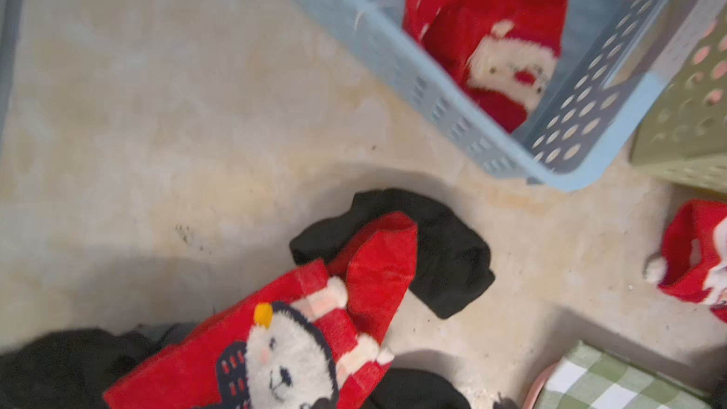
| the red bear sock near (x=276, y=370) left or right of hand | left |
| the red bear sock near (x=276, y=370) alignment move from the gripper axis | 6 cm to the left, then 4 cm down |
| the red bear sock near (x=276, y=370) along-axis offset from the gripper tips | 5 cm |
